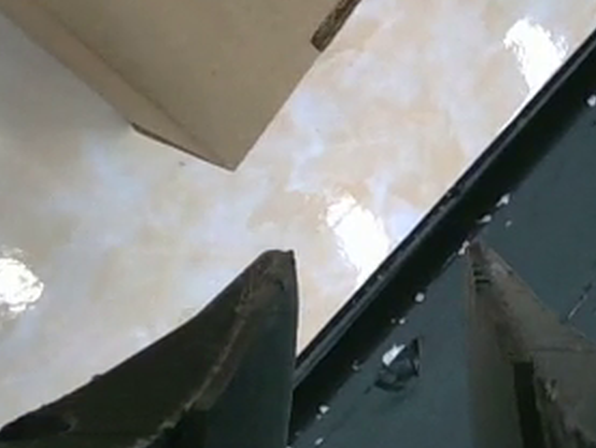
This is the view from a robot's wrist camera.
At what distance from the camera does pixel column 20, row 274 appear in inches?
About 8 inches
Is pixel column 401, row 100 out past 20 inches from the camera? Return a boolean.
False
Report the depth value at pixel column 558, row 283. Give it in inches.
About 12 inches
what is the distance from camera to pixel column 470, row 20 minus the distance to pixel column 3, row 367
Give it in inches.
About 2 inches
Which of the two, pixel column 304, row 356 or pixel column 67, row 113, is further from the camera?
Pixel column 304, row 356
Distance of pixel column 401, row 100 relative to pixel column 20, row 274 in inches?
About 5 inches
Please give distance of pixel column 470, row 20 from pixel column 67, row 113. Give it in inches.
About 5 inches
For the log: distance between pixel column 3, row 367 and pixel column 558, row 283 in inches?
About 8 inches
